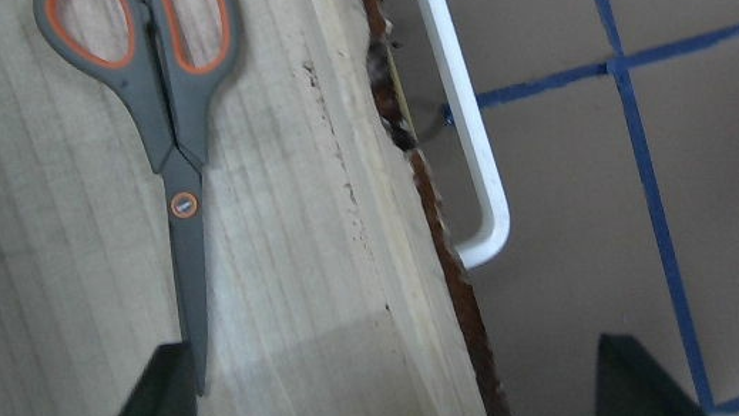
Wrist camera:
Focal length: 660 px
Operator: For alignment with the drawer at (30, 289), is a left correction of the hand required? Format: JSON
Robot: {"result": true}
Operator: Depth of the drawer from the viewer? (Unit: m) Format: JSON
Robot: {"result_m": 0.268}
